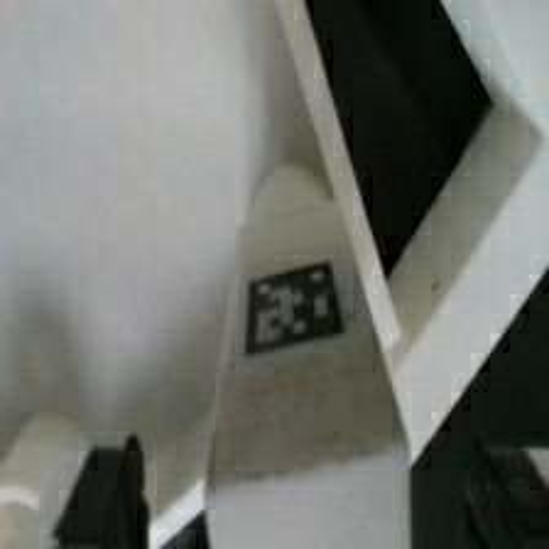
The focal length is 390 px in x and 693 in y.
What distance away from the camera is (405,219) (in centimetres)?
14.3

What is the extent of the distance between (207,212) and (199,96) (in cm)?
2.3

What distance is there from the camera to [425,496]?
6.85 inches

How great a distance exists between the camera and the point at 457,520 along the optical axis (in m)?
0.177

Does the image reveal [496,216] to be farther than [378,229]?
No

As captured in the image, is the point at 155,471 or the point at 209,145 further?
the point at 155,471

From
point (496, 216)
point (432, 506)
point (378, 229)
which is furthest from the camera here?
point (432, 506)

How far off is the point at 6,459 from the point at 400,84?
0.553ft

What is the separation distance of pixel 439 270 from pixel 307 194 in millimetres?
45

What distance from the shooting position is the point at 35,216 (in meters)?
0.137

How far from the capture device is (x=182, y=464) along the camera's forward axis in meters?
0.148

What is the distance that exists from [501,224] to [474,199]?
0.011m

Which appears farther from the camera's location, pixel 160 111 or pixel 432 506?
pixel 432 506

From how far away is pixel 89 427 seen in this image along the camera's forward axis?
158mm

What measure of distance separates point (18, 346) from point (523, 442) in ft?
0.682

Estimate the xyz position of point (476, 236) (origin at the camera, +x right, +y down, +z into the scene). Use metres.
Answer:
(0.061, -0.006, 0.120)

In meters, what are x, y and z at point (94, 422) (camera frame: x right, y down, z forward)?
(-0.075, 0.035, 0.157)

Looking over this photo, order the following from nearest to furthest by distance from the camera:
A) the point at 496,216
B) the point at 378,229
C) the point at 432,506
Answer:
1. the point at 496,216
2. the point at 378,229
3. the point at 432,506

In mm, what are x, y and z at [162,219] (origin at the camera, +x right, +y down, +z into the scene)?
(-41, -10, 138)

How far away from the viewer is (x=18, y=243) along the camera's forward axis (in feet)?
0.455

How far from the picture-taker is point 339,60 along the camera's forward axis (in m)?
0.129

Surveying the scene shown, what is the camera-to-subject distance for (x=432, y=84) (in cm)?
13.2

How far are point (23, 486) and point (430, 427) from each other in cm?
14.7
